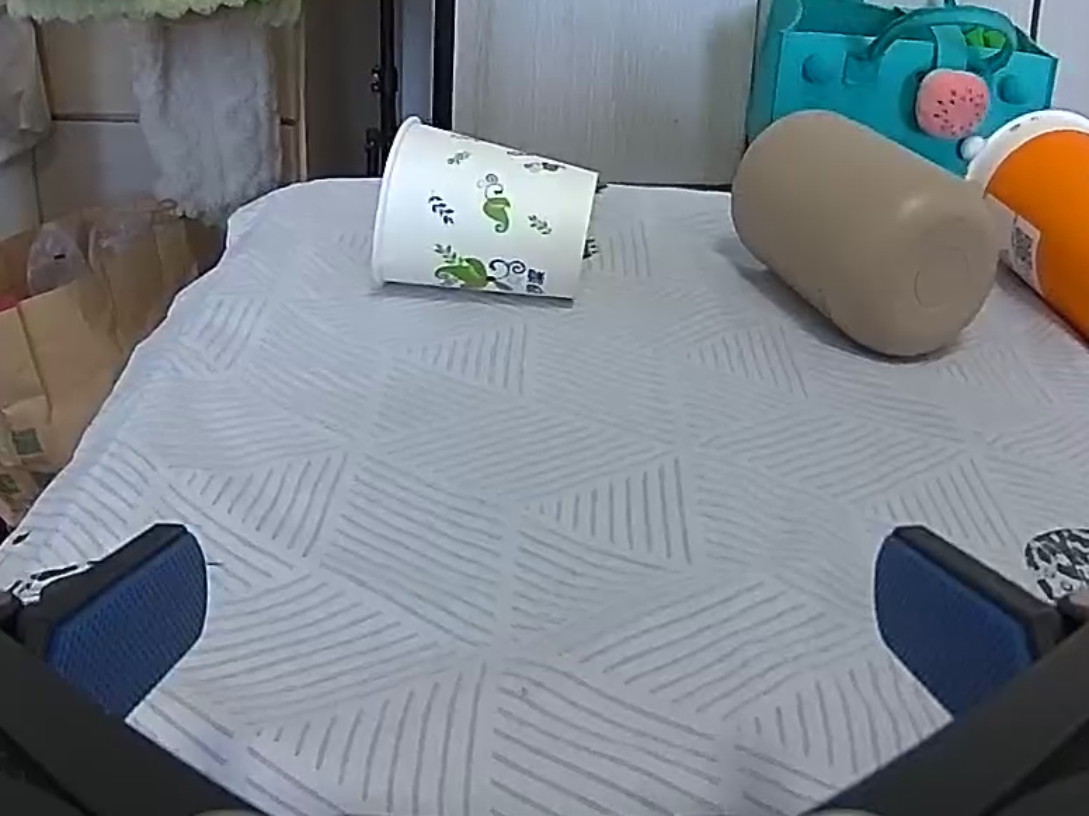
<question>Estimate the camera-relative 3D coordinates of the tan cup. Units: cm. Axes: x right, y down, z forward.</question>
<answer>(12.2, -1.2, 36.1)</answer>
